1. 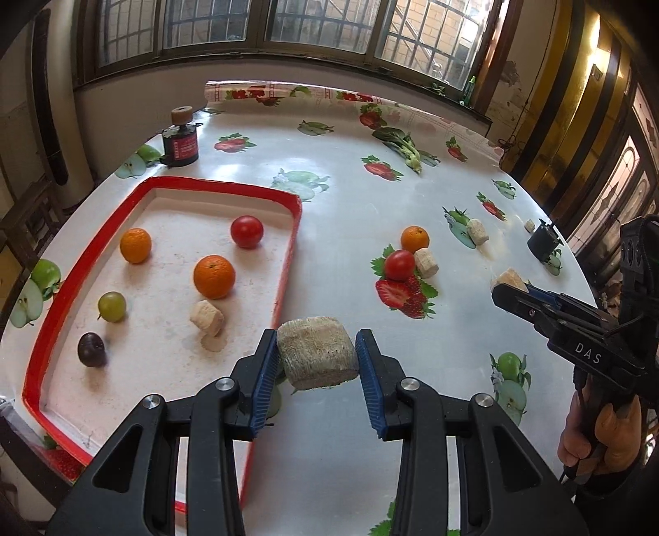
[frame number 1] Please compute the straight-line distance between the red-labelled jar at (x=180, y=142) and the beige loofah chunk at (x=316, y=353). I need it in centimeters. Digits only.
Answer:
36.7
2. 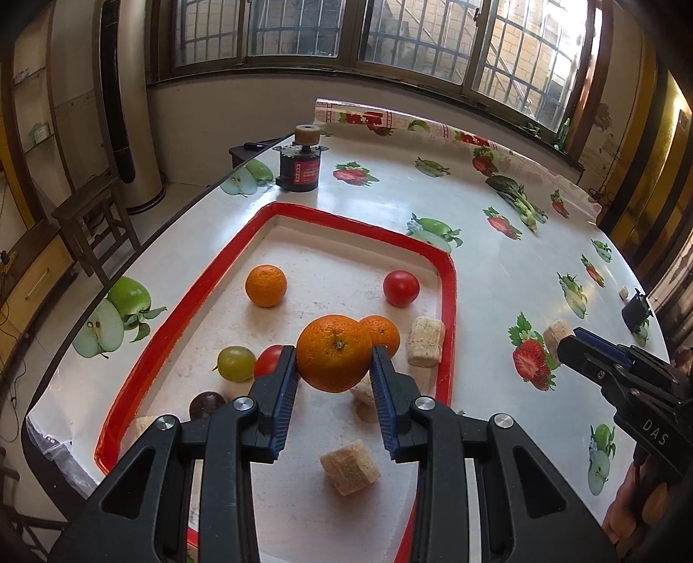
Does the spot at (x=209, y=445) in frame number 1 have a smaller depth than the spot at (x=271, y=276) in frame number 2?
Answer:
Yes.
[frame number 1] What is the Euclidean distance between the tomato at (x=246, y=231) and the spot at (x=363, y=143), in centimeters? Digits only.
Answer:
38.9
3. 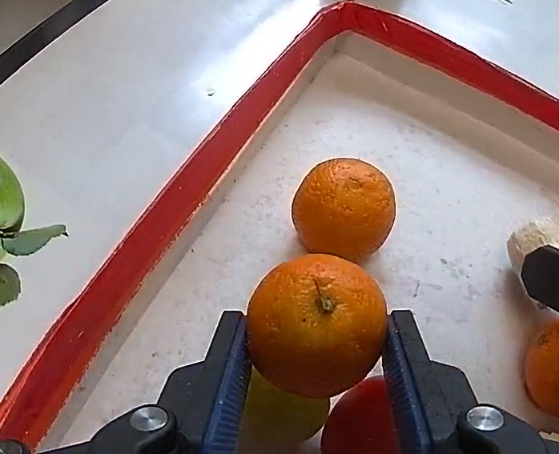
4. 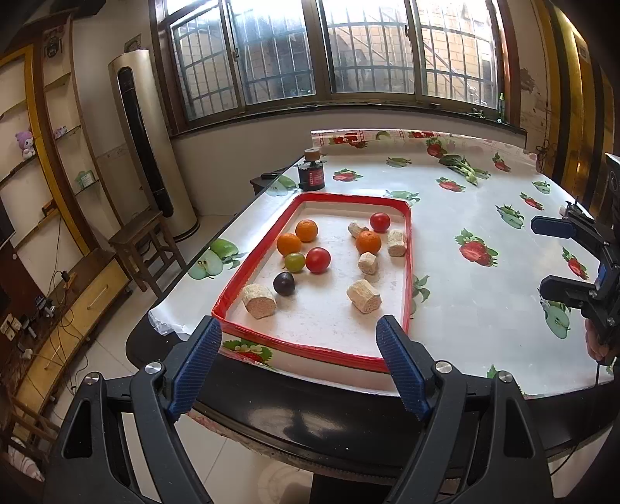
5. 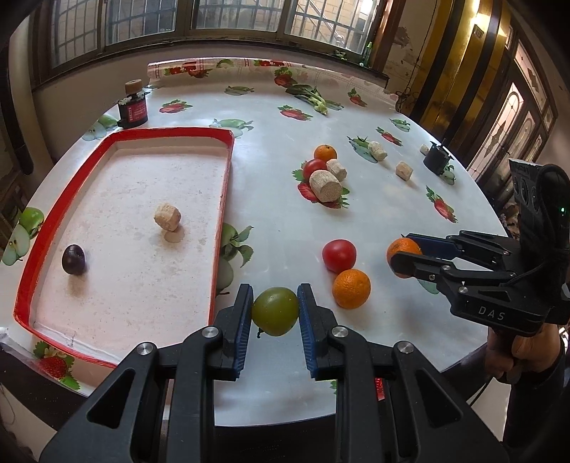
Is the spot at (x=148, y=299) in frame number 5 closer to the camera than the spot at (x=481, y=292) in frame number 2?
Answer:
Yes.
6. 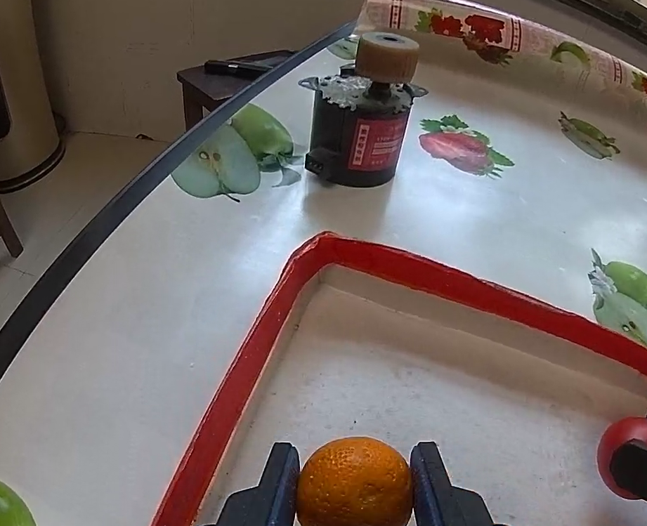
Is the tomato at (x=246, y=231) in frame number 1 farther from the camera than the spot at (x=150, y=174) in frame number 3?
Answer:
Yes.
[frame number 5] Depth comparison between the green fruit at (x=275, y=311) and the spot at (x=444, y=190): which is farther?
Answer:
spot at (x=444, y=190)
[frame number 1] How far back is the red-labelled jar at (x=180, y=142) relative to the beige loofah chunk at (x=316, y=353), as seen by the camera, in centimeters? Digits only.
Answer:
20.6
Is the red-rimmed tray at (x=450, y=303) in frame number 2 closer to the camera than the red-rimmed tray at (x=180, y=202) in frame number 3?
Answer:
No.
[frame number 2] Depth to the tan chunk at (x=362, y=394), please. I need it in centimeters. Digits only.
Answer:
16.5
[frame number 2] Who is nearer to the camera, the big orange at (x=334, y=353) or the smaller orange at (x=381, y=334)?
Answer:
big orange
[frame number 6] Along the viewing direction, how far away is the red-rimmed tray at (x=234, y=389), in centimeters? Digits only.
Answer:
13.7
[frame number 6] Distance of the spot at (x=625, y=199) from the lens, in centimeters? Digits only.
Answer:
31.5
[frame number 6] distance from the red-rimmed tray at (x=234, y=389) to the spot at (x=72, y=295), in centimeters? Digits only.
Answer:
8.8
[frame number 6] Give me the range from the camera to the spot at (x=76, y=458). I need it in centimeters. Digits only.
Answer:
13.2
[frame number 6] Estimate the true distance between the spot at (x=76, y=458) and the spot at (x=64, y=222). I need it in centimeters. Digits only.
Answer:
149.0
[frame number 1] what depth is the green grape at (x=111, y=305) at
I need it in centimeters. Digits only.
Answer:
15.9
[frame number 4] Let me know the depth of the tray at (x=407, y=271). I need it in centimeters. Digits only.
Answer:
27.4
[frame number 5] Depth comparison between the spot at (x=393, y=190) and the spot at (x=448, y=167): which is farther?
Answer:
spot at (x=448, y=167)
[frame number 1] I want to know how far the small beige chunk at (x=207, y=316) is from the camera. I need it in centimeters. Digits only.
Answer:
17.3
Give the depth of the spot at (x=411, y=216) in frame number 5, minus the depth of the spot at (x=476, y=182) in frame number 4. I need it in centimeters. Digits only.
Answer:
-17.9
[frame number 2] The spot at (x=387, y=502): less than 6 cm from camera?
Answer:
No.
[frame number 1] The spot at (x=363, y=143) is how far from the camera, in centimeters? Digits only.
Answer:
49.1
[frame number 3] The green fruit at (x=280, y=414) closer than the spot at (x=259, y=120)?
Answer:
Yes.
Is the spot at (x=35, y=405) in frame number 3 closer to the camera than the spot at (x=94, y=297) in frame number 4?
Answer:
Yes.
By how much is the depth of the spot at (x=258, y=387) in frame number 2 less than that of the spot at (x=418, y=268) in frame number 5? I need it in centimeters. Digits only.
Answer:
4.8
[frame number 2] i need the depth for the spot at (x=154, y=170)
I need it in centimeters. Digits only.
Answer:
147.4
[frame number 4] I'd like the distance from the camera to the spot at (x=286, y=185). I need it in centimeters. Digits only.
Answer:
54.3
